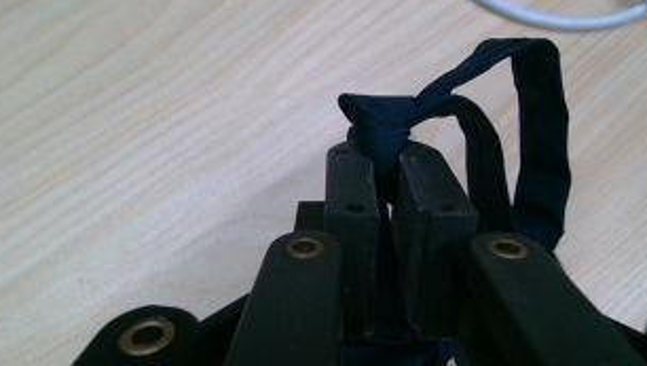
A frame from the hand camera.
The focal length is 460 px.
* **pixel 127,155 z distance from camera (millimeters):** 191
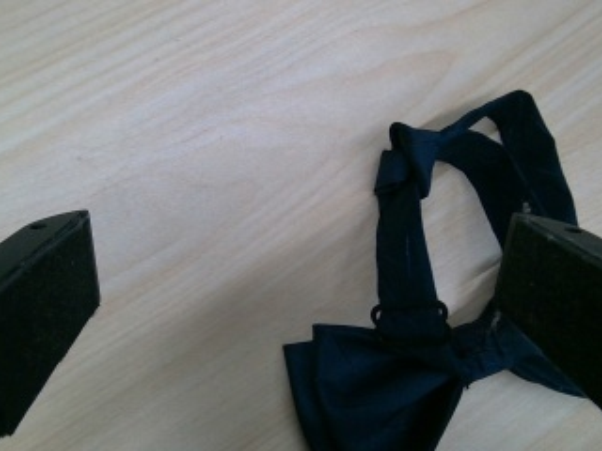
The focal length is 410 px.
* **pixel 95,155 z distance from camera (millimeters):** 143
